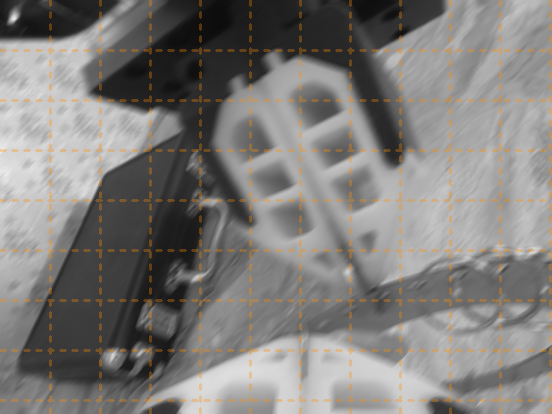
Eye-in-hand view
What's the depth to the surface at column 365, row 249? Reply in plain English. The depth is 0.103 m.
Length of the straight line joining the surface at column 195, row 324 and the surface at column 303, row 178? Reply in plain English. They're about 0.345 m apart.
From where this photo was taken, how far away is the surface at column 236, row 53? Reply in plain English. Looks like 0.099 m.
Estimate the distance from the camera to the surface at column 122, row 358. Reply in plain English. Approximately 0.363 m.
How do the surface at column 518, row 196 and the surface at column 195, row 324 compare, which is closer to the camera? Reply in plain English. Going with the surface at column 518, row 196.
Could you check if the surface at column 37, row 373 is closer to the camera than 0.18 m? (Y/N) N
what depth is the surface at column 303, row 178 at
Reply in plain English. It's about 0.101 m away.
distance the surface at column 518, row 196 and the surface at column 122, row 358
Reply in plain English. Roughly 0.352 m in a straight line.
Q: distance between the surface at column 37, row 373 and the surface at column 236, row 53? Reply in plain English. That's roughly 0.481 m.
